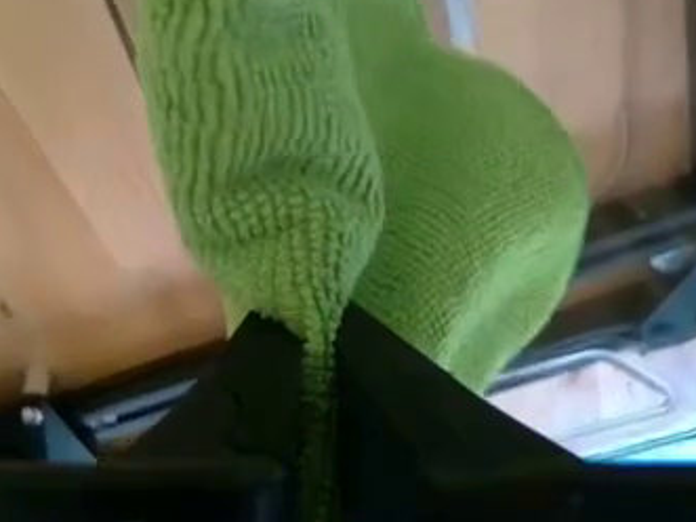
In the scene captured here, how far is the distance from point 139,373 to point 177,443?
0.893 feet

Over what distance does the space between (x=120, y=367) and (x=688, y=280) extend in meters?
0.254

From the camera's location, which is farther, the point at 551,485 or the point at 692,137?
the point at 692,137

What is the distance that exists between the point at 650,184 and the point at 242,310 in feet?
0.797

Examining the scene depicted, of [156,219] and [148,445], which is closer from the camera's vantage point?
[148,445]

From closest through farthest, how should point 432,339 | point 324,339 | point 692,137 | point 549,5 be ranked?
point 324,339 → point 432,339 → point 549,5 → point 692,137

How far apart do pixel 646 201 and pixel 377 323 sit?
23.7cm

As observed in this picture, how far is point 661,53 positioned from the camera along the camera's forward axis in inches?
10.17

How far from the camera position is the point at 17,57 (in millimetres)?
220

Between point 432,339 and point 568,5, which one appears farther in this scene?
point 568,5

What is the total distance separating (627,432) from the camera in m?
0.376

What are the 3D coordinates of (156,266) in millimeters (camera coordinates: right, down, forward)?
(-81, 2, 281)

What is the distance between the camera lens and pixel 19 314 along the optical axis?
0.285 metres

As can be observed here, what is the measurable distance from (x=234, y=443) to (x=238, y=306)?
1.35 inches

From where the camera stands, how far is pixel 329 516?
3.40 inches

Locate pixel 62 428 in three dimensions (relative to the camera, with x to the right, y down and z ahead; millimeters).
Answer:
(-131, 77, 303)

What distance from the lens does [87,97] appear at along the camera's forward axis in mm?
232

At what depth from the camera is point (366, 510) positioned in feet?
0.255

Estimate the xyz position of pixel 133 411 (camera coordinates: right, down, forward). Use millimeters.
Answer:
(-101, 71, 315)

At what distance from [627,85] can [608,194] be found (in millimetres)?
47

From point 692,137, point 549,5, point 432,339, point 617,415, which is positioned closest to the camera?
point 432,339

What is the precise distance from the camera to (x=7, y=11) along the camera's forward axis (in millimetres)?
209

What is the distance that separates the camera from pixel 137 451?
0.198 feet
